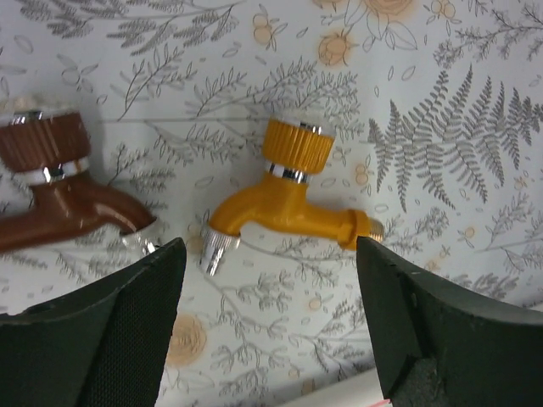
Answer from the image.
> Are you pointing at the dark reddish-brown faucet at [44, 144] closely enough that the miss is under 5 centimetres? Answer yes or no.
no
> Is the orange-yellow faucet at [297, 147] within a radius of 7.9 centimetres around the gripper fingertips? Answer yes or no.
yes
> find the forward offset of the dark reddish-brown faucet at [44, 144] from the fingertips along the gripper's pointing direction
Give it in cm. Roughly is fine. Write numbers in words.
three centimetres
